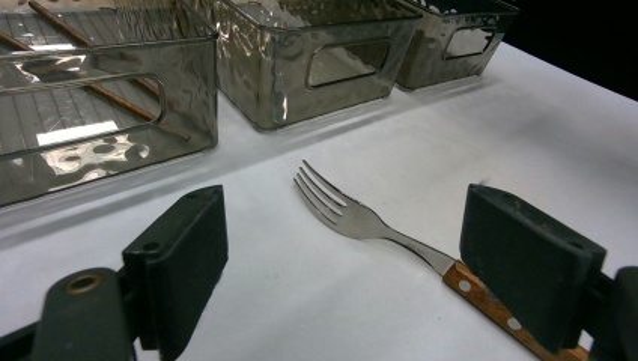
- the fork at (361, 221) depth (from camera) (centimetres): 19.5
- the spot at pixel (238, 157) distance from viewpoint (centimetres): 21.8
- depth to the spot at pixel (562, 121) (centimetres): 35.2
